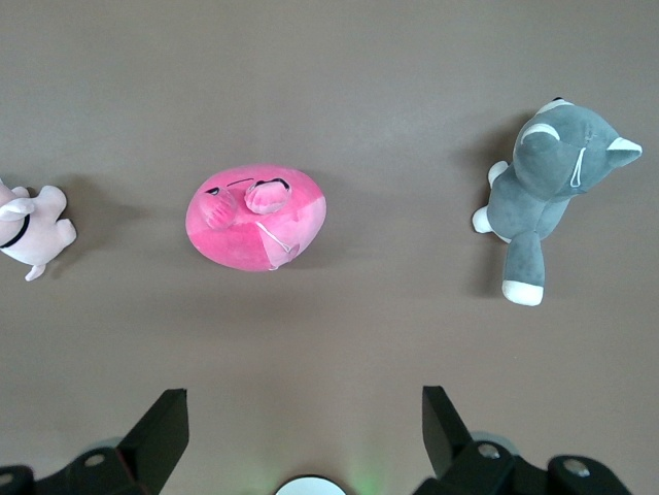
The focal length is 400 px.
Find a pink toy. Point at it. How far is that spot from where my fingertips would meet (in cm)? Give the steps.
Where the fingertips would meet: pixel (305, 394), depth ≈ 16.4 cm
Pink toy: pixel (254, 216), depth ≈ 47.4 cm
Ahead = object depth − fingertip depth = 47.4 − 16.4 = 31.0 cm
Right of the fingertips ≈ -8.1 cm
Down from the fingertips ≈ -9.9 cm
Distance = √(ahead² + right² + down²) = √(31.0² + (-8.1)² + (-9.9)²) = 33.5 cm
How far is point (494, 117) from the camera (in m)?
0.595
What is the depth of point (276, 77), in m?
0.592
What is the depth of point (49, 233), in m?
0.591
